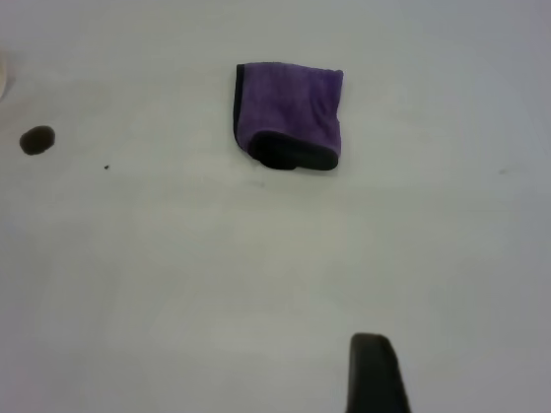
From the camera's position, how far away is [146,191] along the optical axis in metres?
0.559

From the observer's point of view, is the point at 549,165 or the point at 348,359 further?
the point at 549,165

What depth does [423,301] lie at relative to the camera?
49.8 centimetres

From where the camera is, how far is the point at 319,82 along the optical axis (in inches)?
23.84

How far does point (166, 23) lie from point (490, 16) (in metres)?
0.359

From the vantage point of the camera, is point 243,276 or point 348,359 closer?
point 348,359

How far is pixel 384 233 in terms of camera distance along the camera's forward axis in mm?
532

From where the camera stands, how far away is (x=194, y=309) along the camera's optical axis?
0.497 meters

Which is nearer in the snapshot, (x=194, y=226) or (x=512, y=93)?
(x=194, y=226)

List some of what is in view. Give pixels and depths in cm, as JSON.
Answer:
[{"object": "rag", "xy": [290, 114], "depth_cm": 58.8}, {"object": "stain", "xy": [37, 140], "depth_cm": 59.3}]

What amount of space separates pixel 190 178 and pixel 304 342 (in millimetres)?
190

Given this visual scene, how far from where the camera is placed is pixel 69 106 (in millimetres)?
614

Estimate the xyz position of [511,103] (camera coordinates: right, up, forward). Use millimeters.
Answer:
(234, 102, 606)

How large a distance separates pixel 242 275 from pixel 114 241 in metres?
0.120

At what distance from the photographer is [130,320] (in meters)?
0.492

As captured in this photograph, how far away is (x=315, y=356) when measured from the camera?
1.557 ft

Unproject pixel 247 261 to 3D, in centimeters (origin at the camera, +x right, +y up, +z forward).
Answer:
(-2.4, -4.8, 51.9)

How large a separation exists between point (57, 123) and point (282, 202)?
9.64 inches
